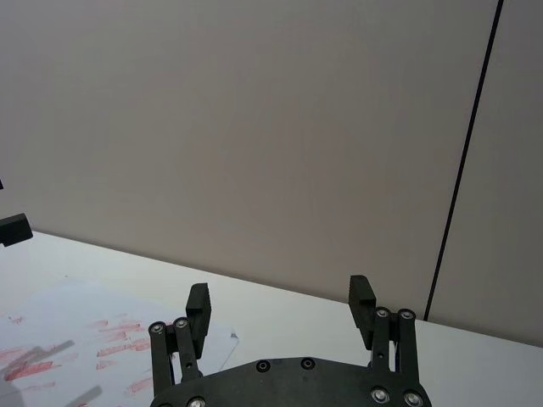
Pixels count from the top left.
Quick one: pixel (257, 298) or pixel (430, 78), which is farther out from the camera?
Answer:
pixel (257, 298)
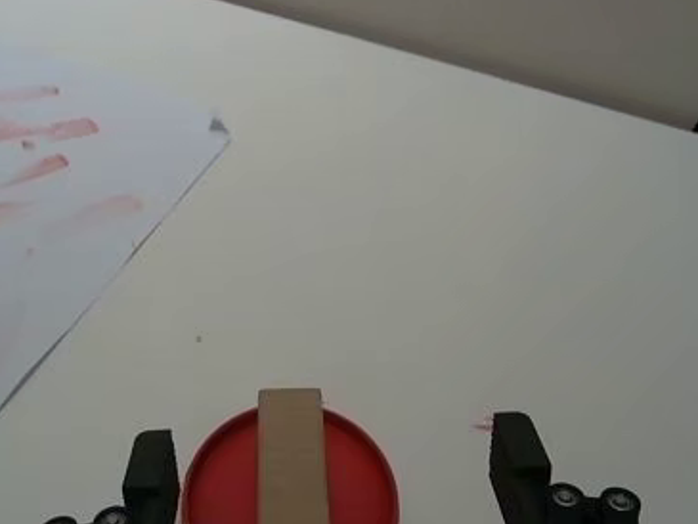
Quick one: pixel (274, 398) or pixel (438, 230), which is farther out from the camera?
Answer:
pixel (438, 230)
